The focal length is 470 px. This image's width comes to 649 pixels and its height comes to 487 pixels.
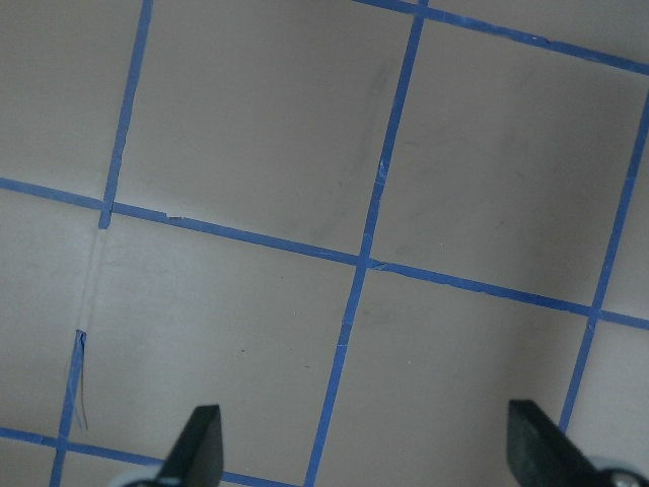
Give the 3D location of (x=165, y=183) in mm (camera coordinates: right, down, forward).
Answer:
(-154, -54, 438)

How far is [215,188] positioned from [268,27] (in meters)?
0.155

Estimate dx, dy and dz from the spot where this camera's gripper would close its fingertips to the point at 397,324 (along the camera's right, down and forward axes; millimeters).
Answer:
(54, 22, 300)

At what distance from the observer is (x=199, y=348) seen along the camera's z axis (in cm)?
45.4

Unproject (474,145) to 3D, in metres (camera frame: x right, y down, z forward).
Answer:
(0.137, -0.090, 0.447)

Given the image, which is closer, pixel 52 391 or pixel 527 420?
pixel 527 420

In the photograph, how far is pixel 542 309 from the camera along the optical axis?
0.464 m

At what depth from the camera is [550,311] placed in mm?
465

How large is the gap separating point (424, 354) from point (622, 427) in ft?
0.730

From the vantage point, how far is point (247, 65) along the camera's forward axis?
16.98 inches

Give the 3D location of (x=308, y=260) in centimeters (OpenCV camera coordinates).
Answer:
(-2.1, 1.9, 45.1)

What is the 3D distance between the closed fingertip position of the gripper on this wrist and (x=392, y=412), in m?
0.332

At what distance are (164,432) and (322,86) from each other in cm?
36.8

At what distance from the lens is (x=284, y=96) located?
43.5 cm

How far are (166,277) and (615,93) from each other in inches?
18.23

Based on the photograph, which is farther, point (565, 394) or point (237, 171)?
point (565, 394)

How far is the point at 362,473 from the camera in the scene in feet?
1.550

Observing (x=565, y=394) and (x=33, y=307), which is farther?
(x=565, y=394)

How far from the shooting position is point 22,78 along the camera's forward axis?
42.4cm

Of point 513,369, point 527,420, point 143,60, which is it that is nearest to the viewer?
point 527,420

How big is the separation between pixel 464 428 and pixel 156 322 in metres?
0.323

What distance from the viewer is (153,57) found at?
0.427 meters

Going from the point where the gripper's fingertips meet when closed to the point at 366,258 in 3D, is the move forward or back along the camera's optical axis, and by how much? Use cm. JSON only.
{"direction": "forward", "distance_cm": 29.3}

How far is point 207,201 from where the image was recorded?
17.38 inches

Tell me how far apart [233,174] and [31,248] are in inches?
7.95

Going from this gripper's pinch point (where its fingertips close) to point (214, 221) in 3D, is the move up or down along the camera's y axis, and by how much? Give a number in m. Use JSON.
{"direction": "up", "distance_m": 0.078}

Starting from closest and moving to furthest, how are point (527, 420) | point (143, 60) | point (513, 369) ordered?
point (527, 420), point (143, 60), point (513, 369)
